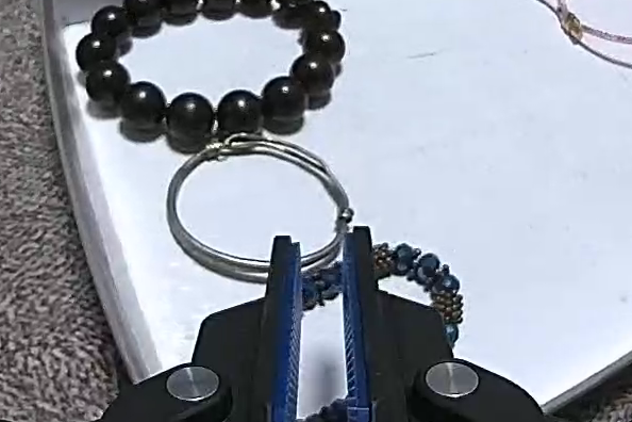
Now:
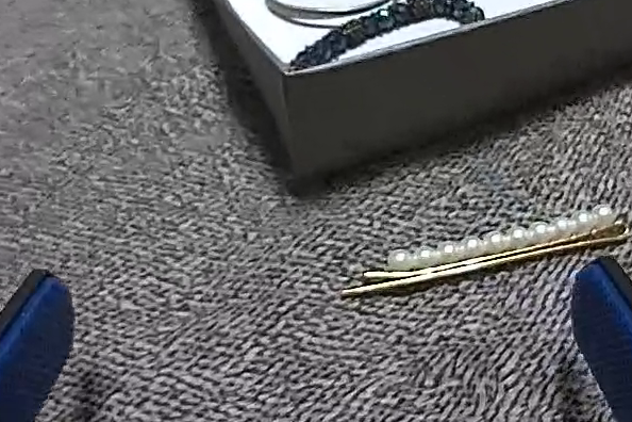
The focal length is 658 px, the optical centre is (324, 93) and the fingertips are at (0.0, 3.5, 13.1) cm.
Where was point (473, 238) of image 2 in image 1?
out of view
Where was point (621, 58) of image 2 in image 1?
[622, 373]
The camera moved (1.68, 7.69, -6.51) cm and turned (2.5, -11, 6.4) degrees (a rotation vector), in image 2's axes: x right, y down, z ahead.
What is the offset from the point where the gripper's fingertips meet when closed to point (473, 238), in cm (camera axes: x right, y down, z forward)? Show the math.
Same point in image 1: out of view, so can't triangulate
Estimated depth ≈ 14.9 cm
Right of the camera ≈ 3.5 cm
Down from the camera ≈ 3.4 cm
From the fingertips = (right, down, depth) - fingertips = (3.5, 3.4, 14.9) - (0.0, 3.5, 13.1) = (3.5, -0.1, 1.8) cm
If I closed now, would that point be between the fingertips? no
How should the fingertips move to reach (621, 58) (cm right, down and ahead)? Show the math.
Same point in image 1: (622, 373)
Lens distortion: too large to triangulate
Estimated depth ≈ 18.7 cm
Right of the camera ≈ 9.1 cm
Down from the camera ≈ -1.1 cm
From the fingertips = (right, down, depth) - fingertips = (9.1, -1.1, 18.7) - (0.0, 3.5, 13.1) = (9.1, -4.6, 5.6) cm
If I closed now, would that point be between the fingertips? no
